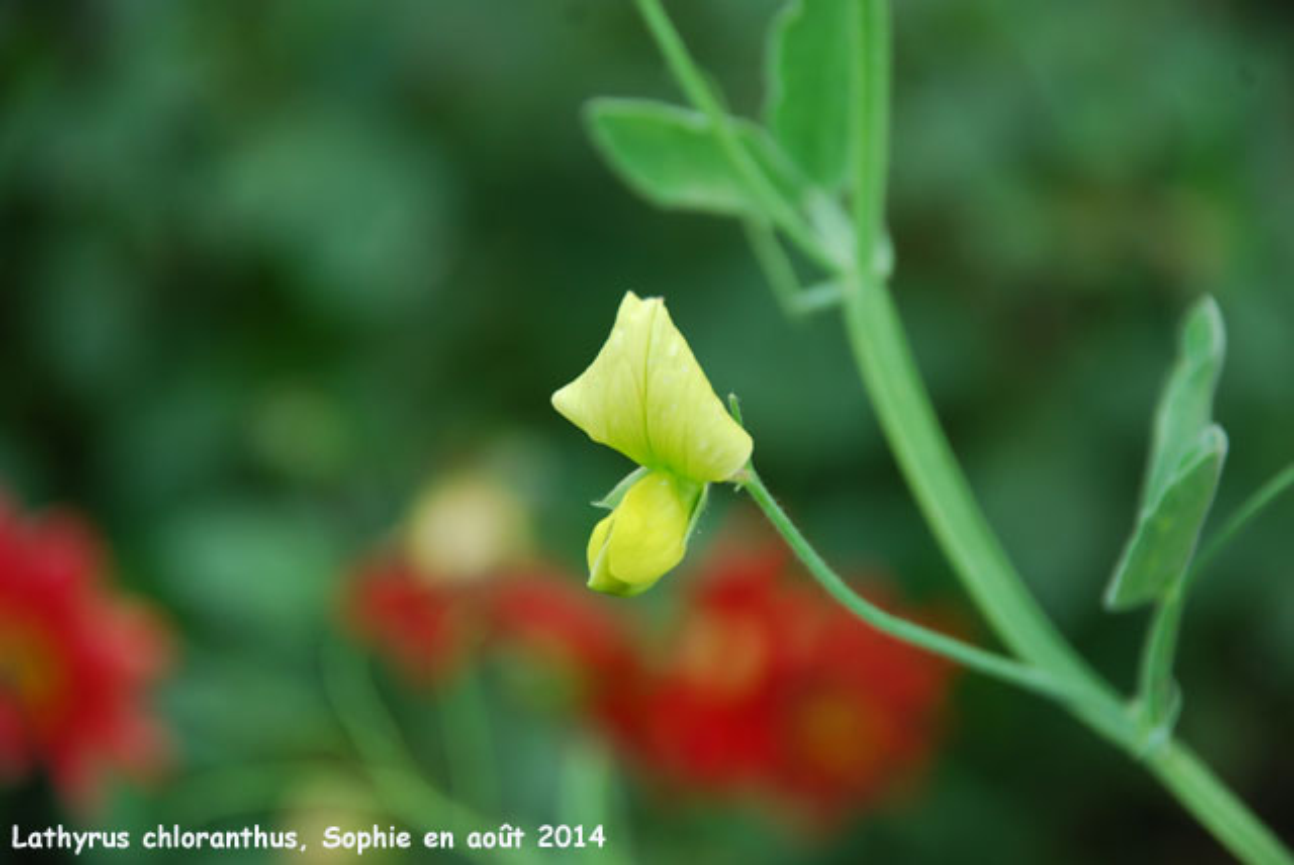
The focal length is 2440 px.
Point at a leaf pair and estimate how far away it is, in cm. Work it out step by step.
Pixel: (1175, 467)
Endpoints: (1139, 605), (1216, 306)
Apparent size = √((1216 − 1139)² + (605 − 306)²) = 309 px
True size ≈ 2.7 cm
Distance = focal length × true size / apparent size = 2440 × 2.7 / 309 = 21.3 cm
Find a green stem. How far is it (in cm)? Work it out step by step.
Pixel: (892, 621)
Endpoints: (743, 484), (1070, 698)
Apparent size = √((1070 − 743)² + (698 − 484)²) = 391 px
True size ≈ 3.2 cm
Distance = focal length × true size / apparent size = 2440 × 3.2 / 391 = 20.0 cm
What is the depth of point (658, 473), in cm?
20.1
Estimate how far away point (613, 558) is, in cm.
19.4
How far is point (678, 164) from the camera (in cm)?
25.1
